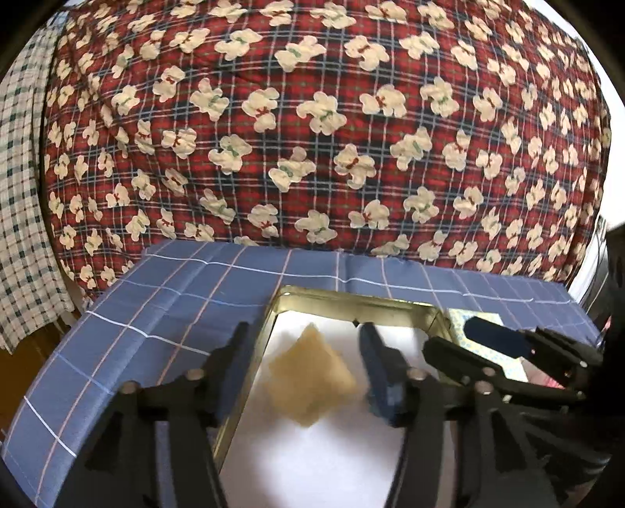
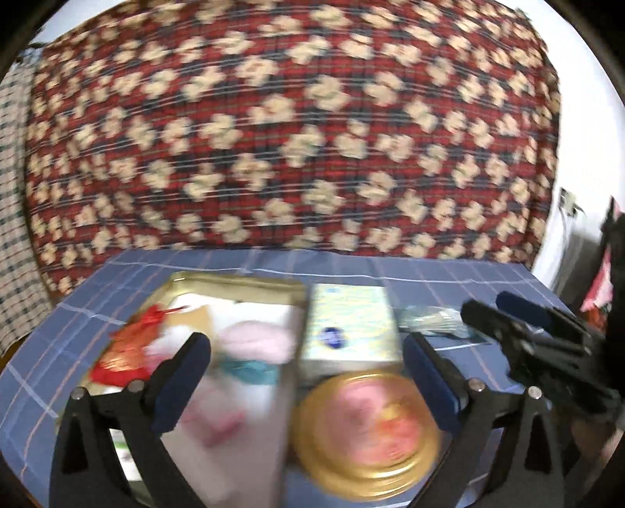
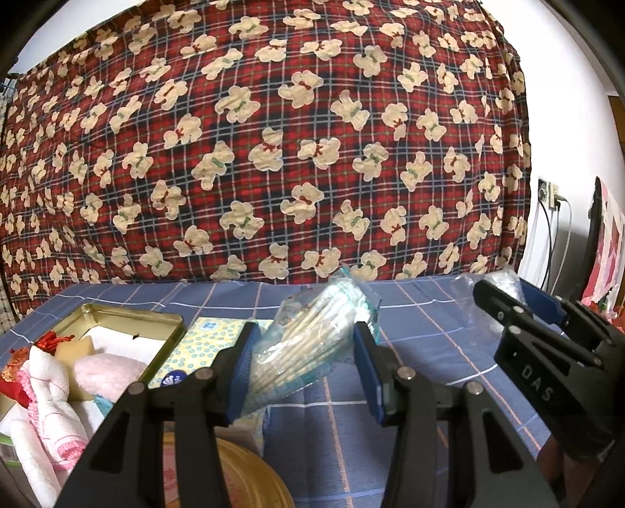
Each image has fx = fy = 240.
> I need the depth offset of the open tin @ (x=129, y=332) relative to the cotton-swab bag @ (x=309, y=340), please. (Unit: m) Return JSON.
{"answer_m": 0.142}
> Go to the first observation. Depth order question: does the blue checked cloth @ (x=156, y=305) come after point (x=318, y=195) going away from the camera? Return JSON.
{"answer": false}
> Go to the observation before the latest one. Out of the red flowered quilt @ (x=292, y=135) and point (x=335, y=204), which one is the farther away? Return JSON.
{"answer": "point (x=335, y=204)"}
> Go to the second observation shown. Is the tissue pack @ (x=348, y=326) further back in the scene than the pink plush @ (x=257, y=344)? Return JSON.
{"answer": true}
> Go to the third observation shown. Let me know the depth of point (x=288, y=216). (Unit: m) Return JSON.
{"answer_m": 0.412}
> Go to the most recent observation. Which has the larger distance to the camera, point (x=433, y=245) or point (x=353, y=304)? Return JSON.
{"answer": "point (x=433, y=245)"}
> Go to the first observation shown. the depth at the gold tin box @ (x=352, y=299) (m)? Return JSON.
{"answer_m": 0.273}
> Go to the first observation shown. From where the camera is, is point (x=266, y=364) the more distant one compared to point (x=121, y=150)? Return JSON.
{"answer": false}
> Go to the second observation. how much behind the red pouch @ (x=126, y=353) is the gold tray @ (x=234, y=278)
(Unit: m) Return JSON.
{"answer_m": 0.171}
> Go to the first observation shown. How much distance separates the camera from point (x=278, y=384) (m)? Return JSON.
{"answer_m": 0.204}
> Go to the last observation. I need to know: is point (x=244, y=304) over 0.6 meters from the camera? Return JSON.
{"answer": false}
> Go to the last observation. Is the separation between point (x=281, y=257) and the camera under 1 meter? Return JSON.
{"answer": true}
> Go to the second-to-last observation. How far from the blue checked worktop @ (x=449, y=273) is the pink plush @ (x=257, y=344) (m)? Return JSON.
{"answer_m": 0.451}
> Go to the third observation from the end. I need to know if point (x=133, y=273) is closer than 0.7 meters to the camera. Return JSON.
{"answer": true}
